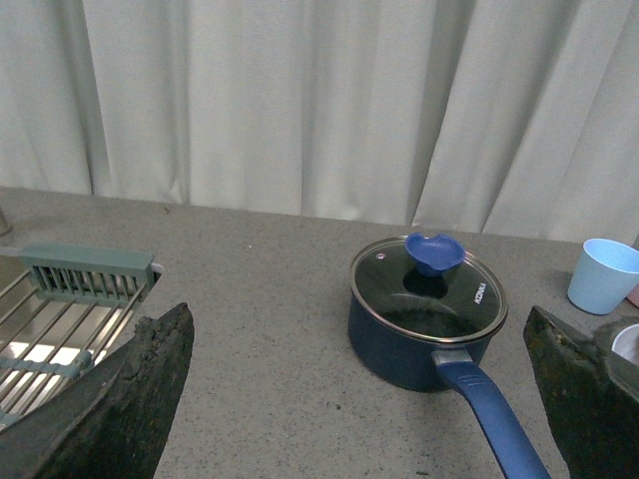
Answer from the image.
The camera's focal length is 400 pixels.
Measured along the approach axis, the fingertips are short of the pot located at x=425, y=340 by 19.8 cm.
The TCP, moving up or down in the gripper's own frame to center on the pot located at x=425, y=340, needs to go 19.5 cm down.
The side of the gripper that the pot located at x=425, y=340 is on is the right.
